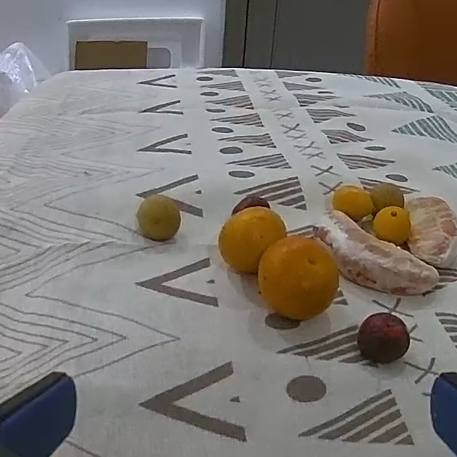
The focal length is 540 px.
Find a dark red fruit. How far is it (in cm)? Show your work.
Position in the image: (382, 338)
Edges: (356, 338), (410, 338)
Span in the image = 410 - 356 = 54 px
Physical span ≈ 2.7 cm
Depth = focal length · physical span / span in the image = 540 · 2.7 / 54 = 27.0 cm
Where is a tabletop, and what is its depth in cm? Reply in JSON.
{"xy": [30, 272], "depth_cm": 28.8}
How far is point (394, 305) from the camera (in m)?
0.29
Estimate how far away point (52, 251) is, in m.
0.30
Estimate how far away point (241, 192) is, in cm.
36.6
